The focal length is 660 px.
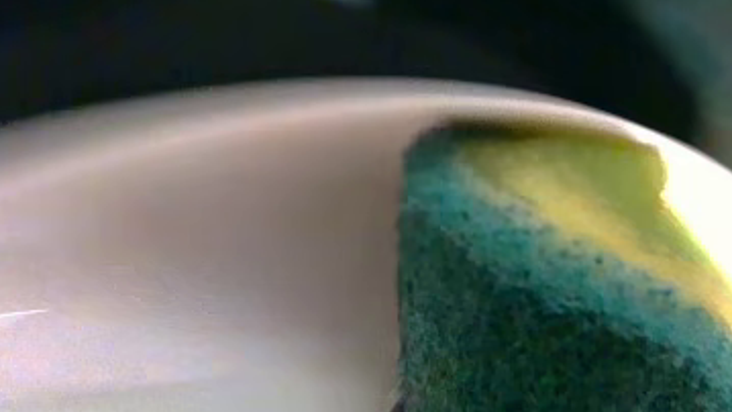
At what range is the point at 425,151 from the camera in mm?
84

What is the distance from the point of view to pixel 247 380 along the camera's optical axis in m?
0.10

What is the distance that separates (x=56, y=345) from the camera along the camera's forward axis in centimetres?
8.7

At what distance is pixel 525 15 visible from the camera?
8.4 centimetres

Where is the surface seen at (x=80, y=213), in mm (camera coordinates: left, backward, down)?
(31, -80, 1)

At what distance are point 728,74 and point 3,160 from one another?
10.1 centimetres

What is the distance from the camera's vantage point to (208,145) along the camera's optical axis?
80mm

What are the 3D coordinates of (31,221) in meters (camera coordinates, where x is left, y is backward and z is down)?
(0.036, -0.079, 0.001)

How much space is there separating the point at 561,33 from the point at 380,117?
2.7 centimetres

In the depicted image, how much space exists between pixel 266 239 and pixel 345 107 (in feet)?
0.07

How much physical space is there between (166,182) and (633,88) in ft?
0.22

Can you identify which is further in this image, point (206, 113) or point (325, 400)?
point (325, 400)

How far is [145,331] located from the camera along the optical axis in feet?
0.30

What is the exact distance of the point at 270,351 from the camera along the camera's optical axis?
0.10 metres

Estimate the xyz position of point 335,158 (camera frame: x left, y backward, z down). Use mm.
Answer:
(3, -85, -6)

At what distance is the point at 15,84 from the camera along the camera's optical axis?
0.07 metres

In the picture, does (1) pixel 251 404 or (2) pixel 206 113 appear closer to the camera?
(2) pixel 206 113

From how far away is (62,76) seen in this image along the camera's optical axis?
70 millimetres

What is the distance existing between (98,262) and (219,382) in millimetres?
25
